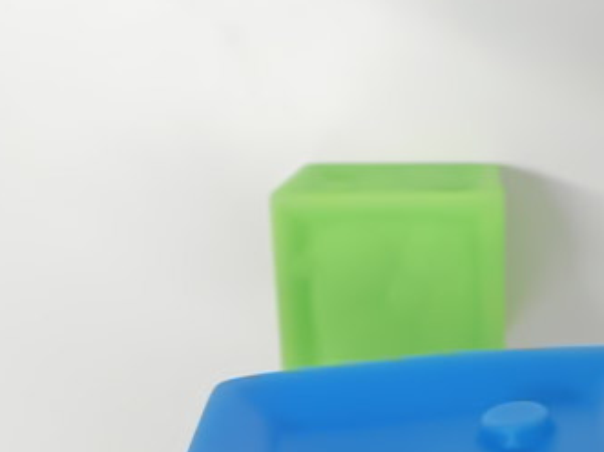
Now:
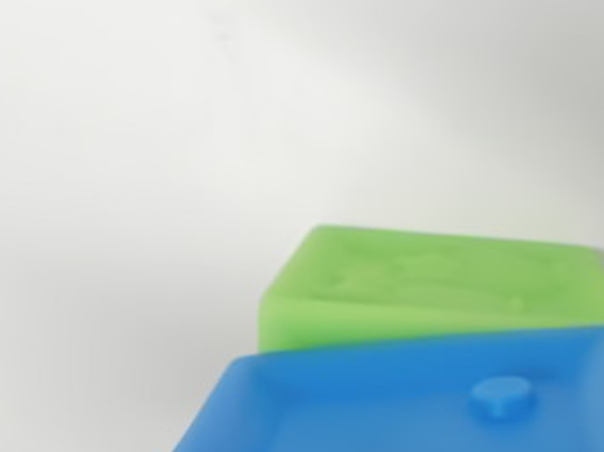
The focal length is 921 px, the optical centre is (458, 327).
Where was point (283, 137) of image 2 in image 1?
[279, 105]
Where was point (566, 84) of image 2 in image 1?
[465, 52]
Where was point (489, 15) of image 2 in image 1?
[408, 10]
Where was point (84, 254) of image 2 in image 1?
[152, 197]
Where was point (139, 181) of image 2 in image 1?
[185, 144]
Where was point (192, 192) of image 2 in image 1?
[221, 148]
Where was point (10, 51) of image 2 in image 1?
[93, 64]
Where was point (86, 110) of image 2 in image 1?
[147, 98]
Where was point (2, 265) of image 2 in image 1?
[98, 210]
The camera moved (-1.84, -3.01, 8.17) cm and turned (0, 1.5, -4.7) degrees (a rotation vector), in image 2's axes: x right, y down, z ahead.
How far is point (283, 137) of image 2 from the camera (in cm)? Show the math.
Same point in image 1: (279, 105)
Lens distortion: small
Corrected for the turn = (279, 105) rotated by (0, -1.5, 4.7) degrees = (273, 89)
Parallax in y = 89 - 137 = -48 px
Pixels from centre = 89 - 327 = -238 px
Depth = (focal length × move down - pixels from centre × move ahead) / parallax = (921 × (-3.01) - (-238) × 8.17) / (-48) = (-2772.21 - (-1944.46)) / (-48) = -827.75 / (-48) = 17.2 cm
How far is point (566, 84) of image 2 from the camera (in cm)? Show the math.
Same point in image 1: (465, 52)
Lens distortion: small
Corrected for the turn = (465, 52) rotated by (0, -1.5, 4.7) degrees = (463, 53)
Parallax in x = 463 - 566 = -103 px
Pixels from centre = 463 - 458 = 5 px
Depth = (focal length × move right - pixels from centre × move ahead) / parallax = (921 × (-1.84) - 5 × 8.17) / (-103) = (-1694.64 - 40.85) / (-103) = -1735.49 / (-103) = 16.8 cm
